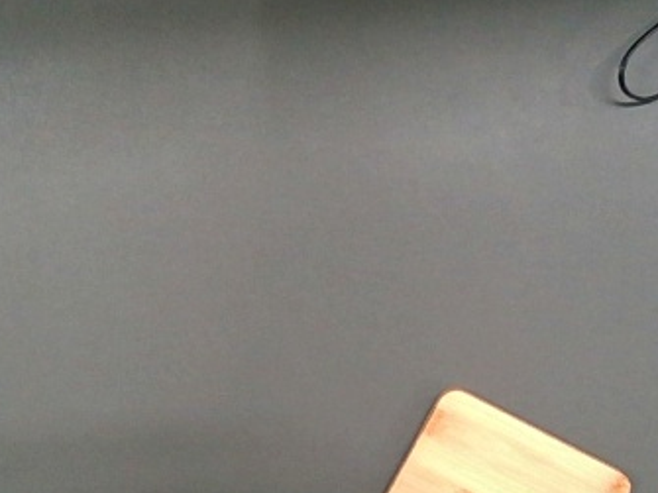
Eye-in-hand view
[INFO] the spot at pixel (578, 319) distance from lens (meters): 0.568
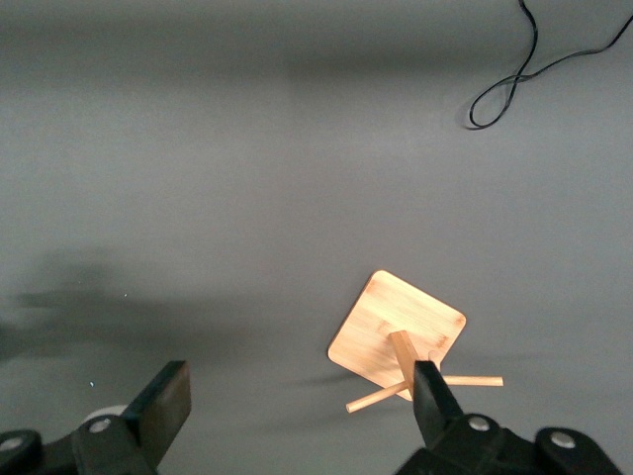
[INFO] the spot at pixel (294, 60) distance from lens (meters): 0.536
